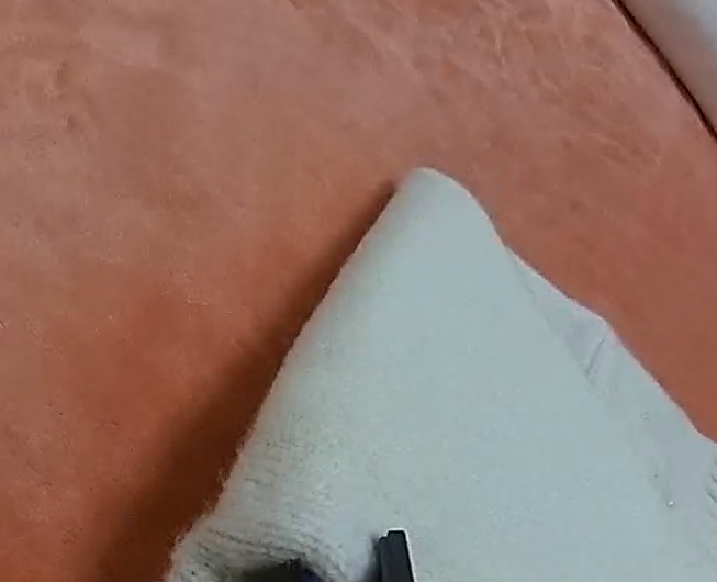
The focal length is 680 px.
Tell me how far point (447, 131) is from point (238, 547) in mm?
212

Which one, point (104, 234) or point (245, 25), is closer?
point (104, 234)

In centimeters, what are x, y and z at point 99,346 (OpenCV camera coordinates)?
(-6.0, 1.2, 15.0)

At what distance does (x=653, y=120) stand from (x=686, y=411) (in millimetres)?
278

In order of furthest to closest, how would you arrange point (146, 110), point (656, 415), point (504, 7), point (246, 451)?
point (504, 7) → point (656, 415) → point (146, 110) → point (246, 451)

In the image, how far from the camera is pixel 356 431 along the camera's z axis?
0.155 metres

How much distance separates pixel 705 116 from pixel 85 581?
28.82 inches

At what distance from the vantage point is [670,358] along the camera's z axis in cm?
33.9

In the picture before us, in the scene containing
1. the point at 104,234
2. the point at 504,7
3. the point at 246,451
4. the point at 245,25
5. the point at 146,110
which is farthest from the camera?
the point at 504,7

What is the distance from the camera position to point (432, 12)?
1.088 ft

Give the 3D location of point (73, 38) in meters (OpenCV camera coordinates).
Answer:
(-0.084, -0.078, 0.182)

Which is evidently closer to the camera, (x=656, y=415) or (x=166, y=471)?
(x=166, y=471)

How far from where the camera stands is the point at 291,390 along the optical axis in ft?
0.503

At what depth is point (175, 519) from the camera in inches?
5.61

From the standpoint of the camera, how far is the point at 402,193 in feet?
0.753

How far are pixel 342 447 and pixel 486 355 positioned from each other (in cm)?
7.5

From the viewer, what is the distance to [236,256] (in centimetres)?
18.7

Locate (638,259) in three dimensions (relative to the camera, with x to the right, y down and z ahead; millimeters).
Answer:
(157, -21, 361)

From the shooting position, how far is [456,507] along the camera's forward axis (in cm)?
16.5

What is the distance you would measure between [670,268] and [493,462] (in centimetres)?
26.7

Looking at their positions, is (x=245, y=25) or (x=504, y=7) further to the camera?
(x=504, y=7)

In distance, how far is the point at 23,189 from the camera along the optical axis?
6.02 inches

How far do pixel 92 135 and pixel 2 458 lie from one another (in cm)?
9.1
